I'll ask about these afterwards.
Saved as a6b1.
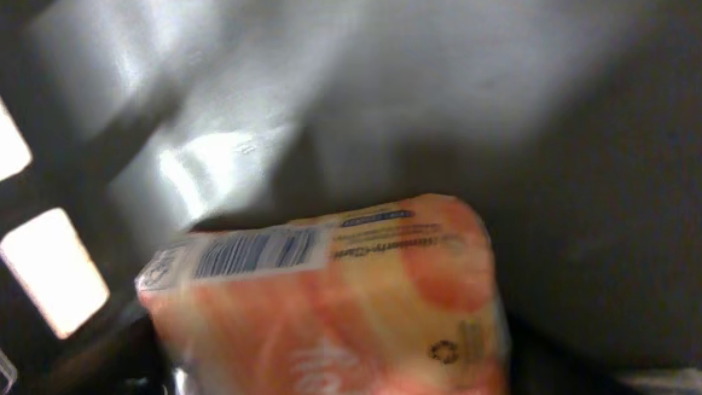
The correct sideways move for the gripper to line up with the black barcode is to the left.
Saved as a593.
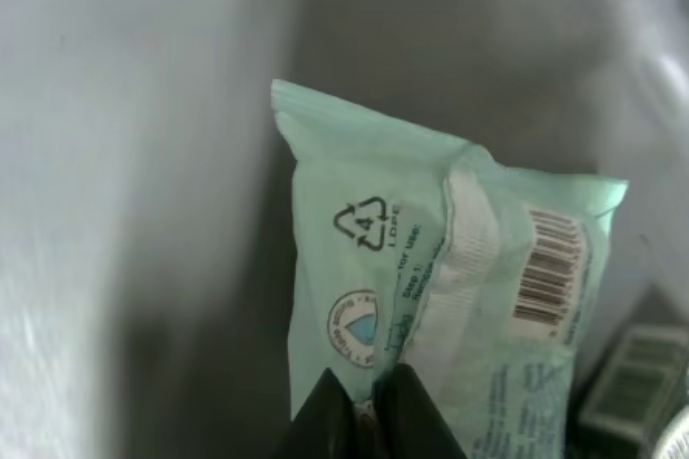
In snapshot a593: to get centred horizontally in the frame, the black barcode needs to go left.
